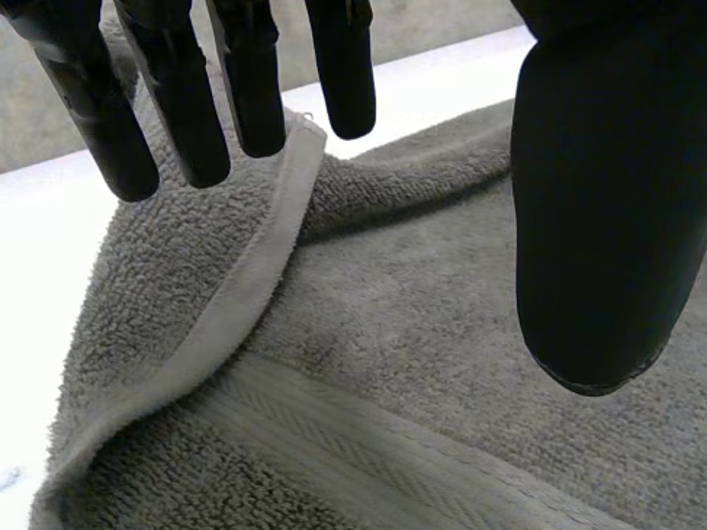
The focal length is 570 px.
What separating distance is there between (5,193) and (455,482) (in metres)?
0.58

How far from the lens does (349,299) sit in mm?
229

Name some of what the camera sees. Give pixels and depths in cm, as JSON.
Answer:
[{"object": "towel", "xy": [459, 408], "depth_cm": 16.6}]

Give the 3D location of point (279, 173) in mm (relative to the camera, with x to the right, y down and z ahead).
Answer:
(-32, -39, 247)

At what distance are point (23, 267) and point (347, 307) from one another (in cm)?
26.4

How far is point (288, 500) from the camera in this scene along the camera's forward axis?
0.14 metres

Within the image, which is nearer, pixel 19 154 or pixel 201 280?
pixel 201 280

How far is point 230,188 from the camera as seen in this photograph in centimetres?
22.7

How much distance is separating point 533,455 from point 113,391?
13.2cm

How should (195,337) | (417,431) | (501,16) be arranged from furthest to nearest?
(501,16) → (195,337) → (417,431)

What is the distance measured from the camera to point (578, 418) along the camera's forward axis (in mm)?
155

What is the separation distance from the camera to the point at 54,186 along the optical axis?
1.807 feet

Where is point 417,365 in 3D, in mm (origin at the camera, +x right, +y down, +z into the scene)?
(21, 33, 187)

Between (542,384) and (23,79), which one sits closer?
(542,384)

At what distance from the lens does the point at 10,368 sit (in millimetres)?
260

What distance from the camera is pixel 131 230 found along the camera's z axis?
0.21 meters

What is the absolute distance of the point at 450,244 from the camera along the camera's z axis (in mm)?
251

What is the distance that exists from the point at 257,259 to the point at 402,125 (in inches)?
12.11
